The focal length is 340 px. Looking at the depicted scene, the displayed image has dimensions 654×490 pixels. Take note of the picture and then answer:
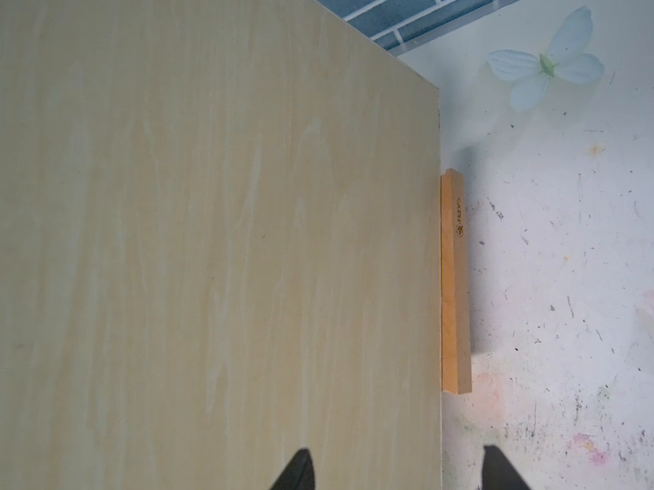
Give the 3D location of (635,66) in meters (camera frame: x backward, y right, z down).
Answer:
(-0.286, 0.296, -0.162)

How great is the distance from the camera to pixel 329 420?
0.221 meters

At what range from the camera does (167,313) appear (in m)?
0.182

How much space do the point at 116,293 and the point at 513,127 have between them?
0.368m

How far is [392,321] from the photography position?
0.259m

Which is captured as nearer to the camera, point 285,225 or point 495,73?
point 285,225

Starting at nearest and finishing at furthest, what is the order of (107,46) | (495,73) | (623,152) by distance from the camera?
(107,46)
(623,152)
(495,73)

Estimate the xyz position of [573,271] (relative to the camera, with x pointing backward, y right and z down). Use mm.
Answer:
(-277, 230, 23)

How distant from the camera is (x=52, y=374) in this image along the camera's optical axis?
0.159 meters

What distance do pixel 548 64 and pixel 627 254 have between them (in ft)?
0.672

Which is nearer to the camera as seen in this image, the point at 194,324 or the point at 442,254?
the point at 194,324

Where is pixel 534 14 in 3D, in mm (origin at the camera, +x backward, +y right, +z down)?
(-356, 233, -240)

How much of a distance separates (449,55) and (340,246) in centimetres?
30.9

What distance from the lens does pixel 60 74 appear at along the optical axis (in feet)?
0.570

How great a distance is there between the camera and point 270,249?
0.702ft

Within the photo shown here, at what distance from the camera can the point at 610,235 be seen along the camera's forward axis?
0.266 m

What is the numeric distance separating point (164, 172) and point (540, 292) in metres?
0.310

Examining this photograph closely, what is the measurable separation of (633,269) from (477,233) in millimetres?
141

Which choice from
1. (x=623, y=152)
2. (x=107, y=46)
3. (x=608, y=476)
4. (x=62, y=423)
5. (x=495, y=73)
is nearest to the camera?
(x=62, y=423)

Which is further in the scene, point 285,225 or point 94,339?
point 285,225

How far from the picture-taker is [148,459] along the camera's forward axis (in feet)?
0.559

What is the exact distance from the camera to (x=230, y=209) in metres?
0.204

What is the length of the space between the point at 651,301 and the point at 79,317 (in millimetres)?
386
